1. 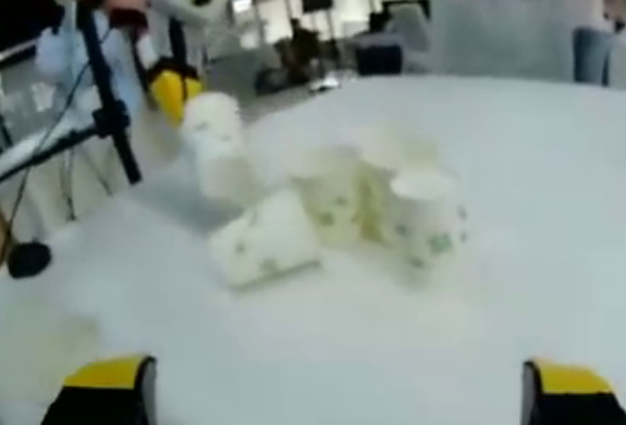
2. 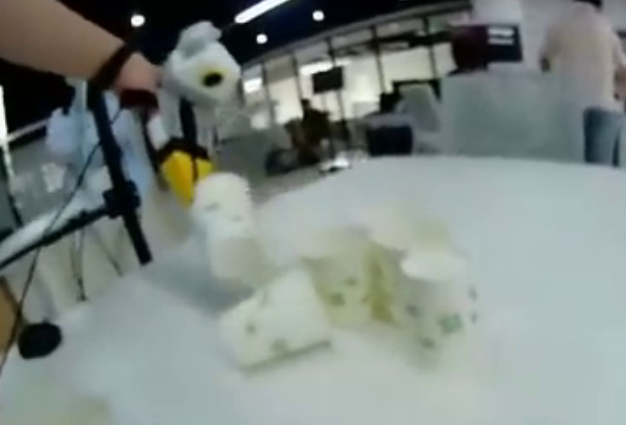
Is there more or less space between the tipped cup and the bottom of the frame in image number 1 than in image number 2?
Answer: More
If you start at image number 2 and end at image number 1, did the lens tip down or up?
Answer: Down
